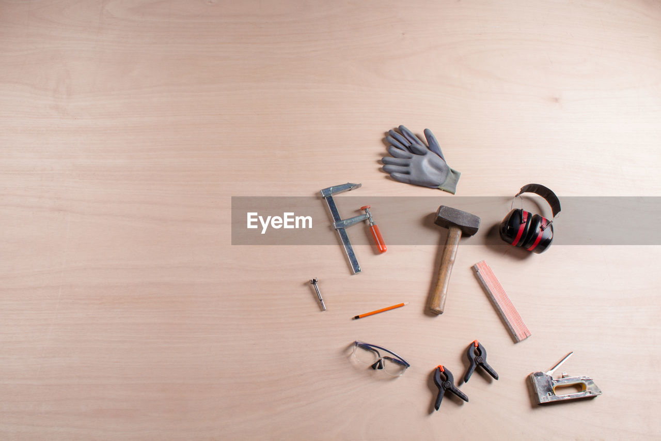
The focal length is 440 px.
Edge to edge, how wide is the orange pencil? Report lengths in meters. Number only.
=> 0.007
hmm, the black spring clamp near (x=478, y=360) or the safety glasses, which one is actually larger
=> safety glasses
I need the length of the orange pencil. Report lengths in meters. Number only.
=> 0.151
Give the true size of the gray work glove near (x=418, y=161) along its longest axis. Report lengths in meters. Number only.
=> 0.250
Estimate the real-world distance between the safety glasses near (x=379, y=358) and the orange pencil near (x=380, y=310). Report lengths in meters. Number only.
=> 0.122
